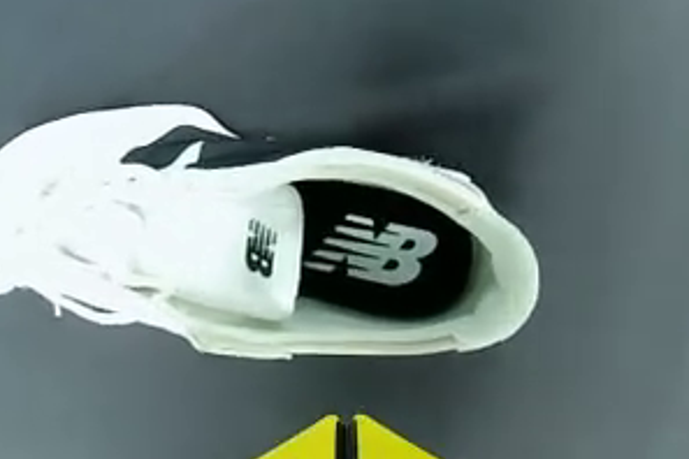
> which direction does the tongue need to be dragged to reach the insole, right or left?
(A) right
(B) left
(A)
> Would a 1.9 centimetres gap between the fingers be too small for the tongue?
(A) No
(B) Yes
(B)
